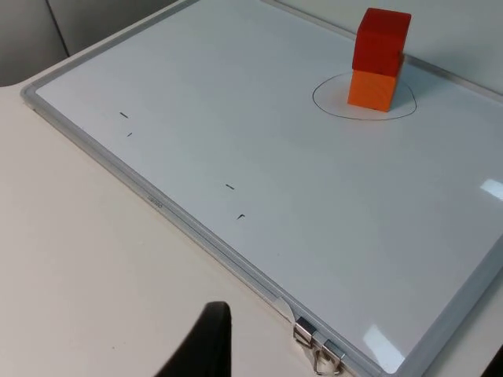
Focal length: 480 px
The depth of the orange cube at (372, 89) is 55.8cm.
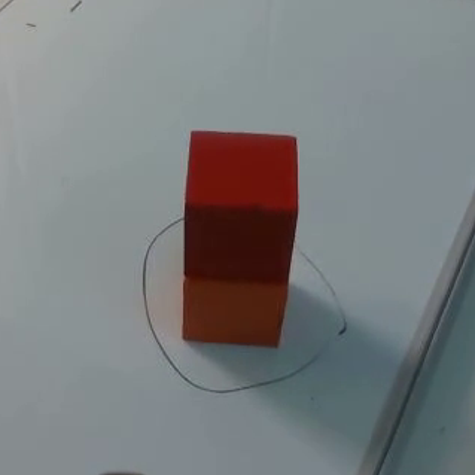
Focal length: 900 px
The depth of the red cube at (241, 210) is 38.6cm.
